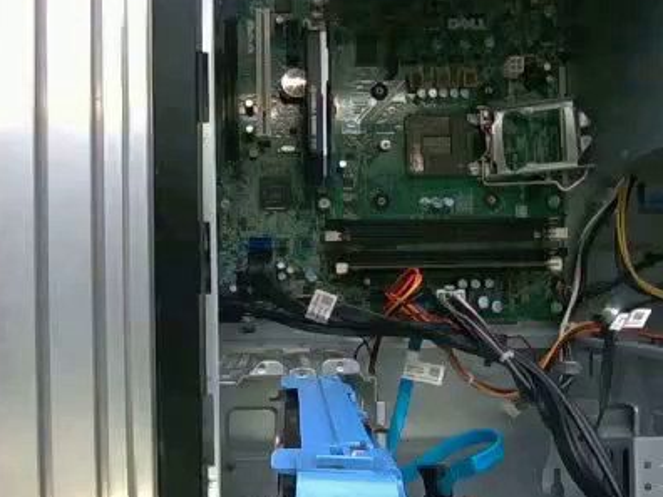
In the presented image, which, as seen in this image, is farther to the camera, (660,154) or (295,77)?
(295,77)

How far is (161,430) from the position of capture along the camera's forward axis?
0.915 feet

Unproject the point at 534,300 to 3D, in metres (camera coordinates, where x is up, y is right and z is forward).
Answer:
(-0.035, 0.137, 0.459)

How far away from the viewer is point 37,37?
45.6 cm

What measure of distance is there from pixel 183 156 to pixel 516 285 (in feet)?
0.859

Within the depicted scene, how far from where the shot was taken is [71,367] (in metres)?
0.444

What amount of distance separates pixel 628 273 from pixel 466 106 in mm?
152

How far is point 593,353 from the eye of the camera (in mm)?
422

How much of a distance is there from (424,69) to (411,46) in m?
0.018

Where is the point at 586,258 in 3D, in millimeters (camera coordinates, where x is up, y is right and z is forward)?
(-7, 173, 463)

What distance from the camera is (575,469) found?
347 millimetres

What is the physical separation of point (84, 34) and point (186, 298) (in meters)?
0.270

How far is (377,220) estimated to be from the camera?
448 mm

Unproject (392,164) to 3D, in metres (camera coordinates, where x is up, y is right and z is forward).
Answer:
(0.056, 0.040, 0.455)

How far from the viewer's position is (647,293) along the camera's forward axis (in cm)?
44.1

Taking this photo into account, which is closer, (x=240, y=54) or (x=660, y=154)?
(x=660, y=154)

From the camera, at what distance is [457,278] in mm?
447

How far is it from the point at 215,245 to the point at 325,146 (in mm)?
114

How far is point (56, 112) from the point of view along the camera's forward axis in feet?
1.488

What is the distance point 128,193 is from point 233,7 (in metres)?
0.145

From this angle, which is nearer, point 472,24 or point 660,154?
point 660,154
